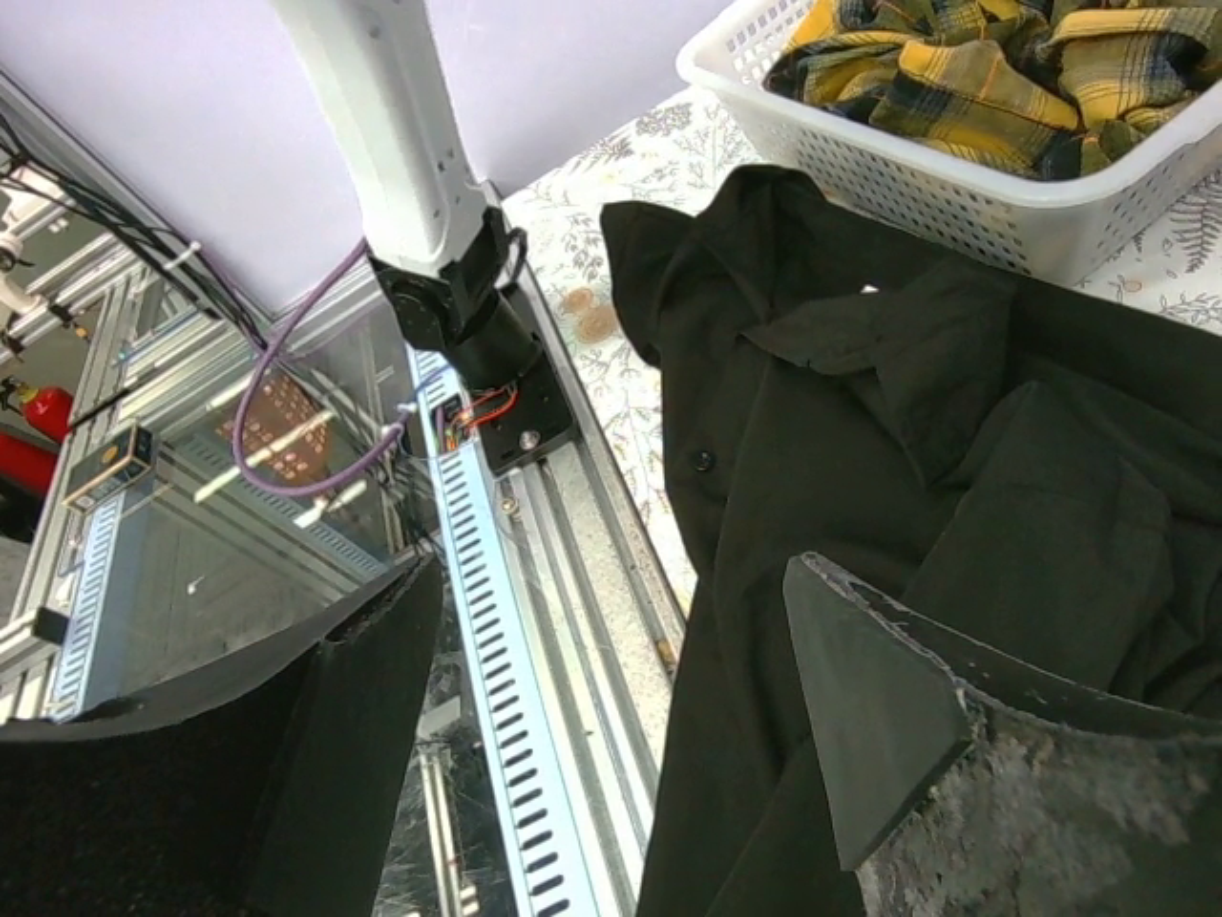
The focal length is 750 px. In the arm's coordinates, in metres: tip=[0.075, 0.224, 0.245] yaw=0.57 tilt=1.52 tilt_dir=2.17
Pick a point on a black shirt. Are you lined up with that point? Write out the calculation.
Black shirt: pixel (990, 440)
Where the gripper would land if it went straight down: (846, 810)
Offset right in the picture ≈ 0.095 m
Offset up in the picture ≈ 0.123 m
Picture right, in the arm's axes = (cos(yaw), sin(yaw)) = (cos(0.57), sin(0.57)) = (0.842, 0.540)
Picture up, in the arm's axes = (-sin(yaw), cos(yaw)) = (-0.540, 0.842)
Move = offset right * picture right + offset up * picture up = 0.095 * (0.842, 0.540) + 0.123 * (-0.540, 0.842) = (0.014, 0.155) m
Target = tip + move = (0.075, 0.224) + (0.014, 0.155) = (0.089, 0.379) m
Distance to move = sqrt(0.014^2 + 0.155^2) = 0.156 m
Lined up (within 0.02 m)? 0.156 >= 0.02, so no
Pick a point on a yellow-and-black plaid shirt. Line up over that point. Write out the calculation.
Yellow-and-black plaid shirt: pixel (1037, 90)
Where the gripper would land if it went straight down: (846, 810)
Offset right in the picture ≈ 0.172 m
Offset up in the picture ≈ 0.314 m
Picture right, in the arm's axes = (cos(yaw), sin(yaw)) = (cos(0.57), sin(0.57)) = (0.842, 0.540)
Picture up, in the arm's axes = (-sin(yaw), cos(yaw)) = (-0.540, 0.842)
Move = offset right * picture right + offset up * picture up = 0.172 * (0.842, 0.540) + 0.314 * (-0.540, 0.842) = (-0.025, 0.357) m
Target = tip + move = (0.075, 0.224) + (-0.025, 0.357) = (0.050, 0.581) m
Distance to move = sqrt((-0.025)^2 + 0.357^2) = 0.358 m
Lined up already (within 0.02 m)? 0.358 >= 0.02, so no
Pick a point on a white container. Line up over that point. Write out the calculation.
White container: pixel (1051, 230)
Where the gripper would land if it went straight down: (846, 810)
Offset right in the picture ≈ 0.155 m
Offset up in the picture ≈ 0.239 m
Picture right, in the arm's axes = (cos(yaw), sin(yaw)) = (cos(0.57), sin(0.57)) = (0.842, 0.540)
Picture up, in the arm's axes = (-sin(yaw), cos(yaw)) = (-0.540, 0.842)
Move = offset right * picture right + offset up * picture up = 0.155 * (0.842, 0.540) + 0.239 * (-0.540, 0.842) = (0.001, 0.285) m
Target = tip + move = (0.075, 0.224) + (0.001, 0.285) = (0.076, 0.509) m
Distance to move = sqrt(0.001^2 + 0.285^2) = 0.285 m
Lined up already (within 0.02 m)? 0.285 >= 0.02, so no
